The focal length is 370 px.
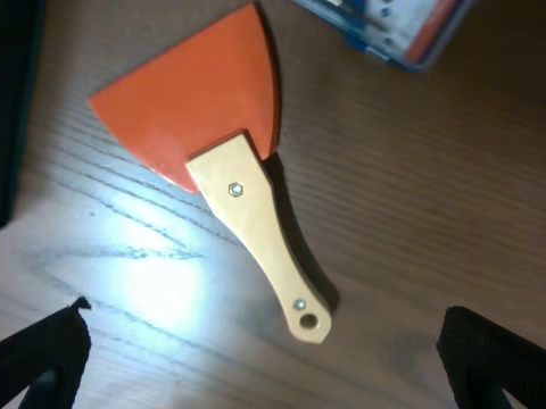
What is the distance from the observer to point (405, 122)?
0.20 m

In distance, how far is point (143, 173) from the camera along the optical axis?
0.20 meters

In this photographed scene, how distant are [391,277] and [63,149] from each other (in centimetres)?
20.3

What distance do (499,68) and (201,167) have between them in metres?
0.16

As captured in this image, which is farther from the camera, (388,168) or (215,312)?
(215,312)

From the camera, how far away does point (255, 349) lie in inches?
9.46

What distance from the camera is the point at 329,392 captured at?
25.1 centimetres

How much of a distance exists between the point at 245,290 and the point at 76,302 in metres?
0.11

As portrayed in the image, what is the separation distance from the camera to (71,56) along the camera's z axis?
0.607 ft

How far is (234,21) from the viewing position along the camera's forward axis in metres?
0.17

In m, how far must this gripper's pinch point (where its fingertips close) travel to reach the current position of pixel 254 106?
0.12

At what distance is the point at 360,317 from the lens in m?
0.23

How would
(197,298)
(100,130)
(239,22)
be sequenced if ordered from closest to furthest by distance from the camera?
1. (239,22)
2. (100,130)
3. (197,298)

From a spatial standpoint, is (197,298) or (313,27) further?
(197,298)

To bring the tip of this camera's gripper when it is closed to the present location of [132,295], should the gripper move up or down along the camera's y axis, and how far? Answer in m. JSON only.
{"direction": "down", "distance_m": 0.023}

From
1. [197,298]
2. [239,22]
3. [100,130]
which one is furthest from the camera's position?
[197,298]

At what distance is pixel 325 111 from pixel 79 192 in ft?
0.48

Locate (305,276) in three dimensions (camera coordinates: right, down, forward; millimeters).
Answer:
(19, 42, 218)

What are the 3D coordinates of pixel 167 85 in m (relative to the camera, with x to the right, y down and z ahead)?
(-0.053, -0.059, 0.182)

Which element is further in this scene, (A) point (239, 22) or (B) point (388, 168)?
(B) point (388, 168)

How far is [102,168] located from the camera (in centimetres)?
20.4

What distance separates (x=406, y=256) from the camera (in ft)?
0.72

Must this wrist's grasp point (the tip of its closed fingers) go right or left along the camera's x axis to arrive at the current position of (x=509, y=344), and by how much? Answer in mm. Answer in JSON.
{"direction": "right", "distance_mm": 50}

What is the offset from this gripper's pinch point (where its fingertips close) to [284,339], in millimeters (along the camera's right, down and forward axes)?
(11, 52, 143)

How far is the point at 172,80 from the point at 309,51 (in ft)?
0.23

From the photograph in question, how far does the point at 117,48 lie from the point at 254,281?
0.489 ft

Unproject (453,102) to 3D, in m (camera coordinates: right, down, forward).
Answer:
(0.093, -0.052, 0.192)
